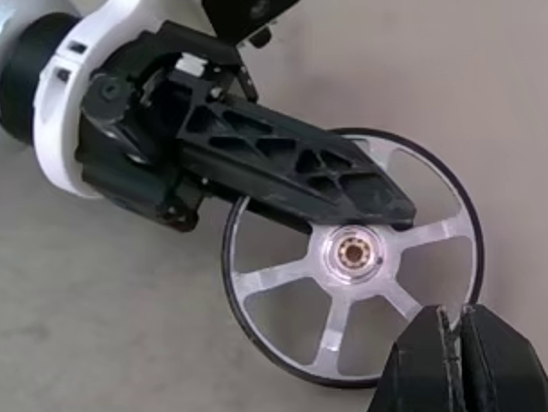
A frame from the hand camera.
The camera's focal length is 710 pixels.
Prompt: Depth of pixel (x=403, y=362) from the viewer? Reply in plain English.
Response: It's 0.080 m away.

Prompt: Please report the distance between the lens and pixel (x=185, y=26). Reply in plain English.
Response: Around 0.238 m.

Prompt: So how far away from us is pixel (x=88, y=373) in this picture? Reply in plain English.
Response: Approximately 0.254 m.

Prompt: what's the real distance pixel (x=76, y=340) to pixel (x=13, y=358)
Reply in plain English.
Response: Around 0.022 m, point to point.

